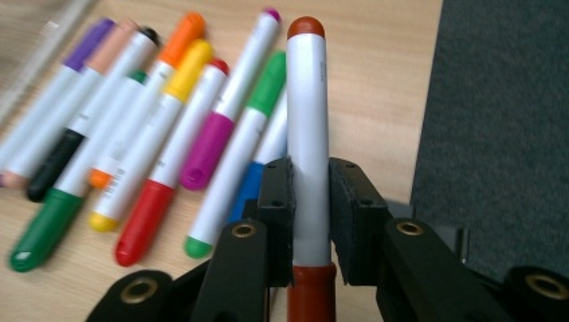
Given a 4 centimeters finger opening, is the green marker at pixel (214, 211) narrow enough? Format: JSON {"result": true}
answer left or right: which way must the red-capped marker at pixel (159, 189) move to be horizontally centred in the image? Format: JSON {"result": "right"}
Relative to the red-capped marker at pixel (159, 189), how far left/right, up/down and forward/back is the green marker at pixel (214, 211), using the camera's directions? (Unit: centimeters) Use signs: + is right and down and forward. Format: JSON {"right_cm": 3.2, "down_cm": 1.1, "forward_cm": -0.6}
